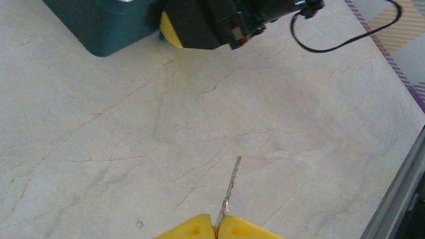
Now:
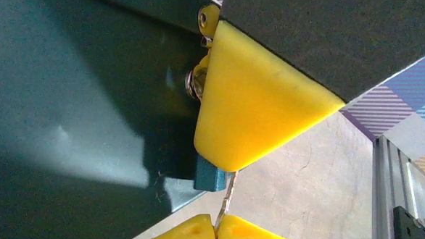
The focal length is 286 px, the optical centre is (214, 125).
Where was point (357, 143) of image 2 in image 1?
[410, 114]
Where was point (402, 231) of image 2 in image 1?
[424, 187]
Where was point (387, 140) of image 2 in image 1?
out of view
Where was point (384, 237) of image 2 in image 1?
[405, 186]
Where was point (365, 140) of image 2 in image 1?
[419, 114]
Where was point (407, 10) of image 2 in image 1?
out of view
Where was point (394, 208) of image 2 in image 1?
out of view
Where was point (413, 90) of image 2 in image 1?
out of view
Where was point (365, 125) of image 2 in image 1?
out of view
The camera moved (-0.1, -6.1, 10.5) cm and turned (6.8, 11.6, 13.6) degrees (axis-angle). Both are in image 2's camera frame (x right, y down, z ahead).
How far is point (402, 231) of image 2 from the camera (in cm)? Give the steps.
Match in image 1: (424, 187)
Lens distortion: small
Without the rotation = (424, 187) rotated by (-6.8, -11.6, -13.6) degrees = (360, 173)
Disparity in y = 173 - 231 = -58 px
Pixels from centre = 173 - 125 = 48 px
Depth = (focal length * move down - pixels from centre * move ahead) / disparity = (286 * (-6.1) - 48 * 10.5) / (-58) = (-1744.6 - 504) / (-58) = -2248.6 / (-58) = 38.8 cm
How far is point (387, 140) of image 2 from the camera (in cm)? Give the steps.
Match in image 1: out of view, so can't triangulate
Estimated depth ≈ 59.5 cm
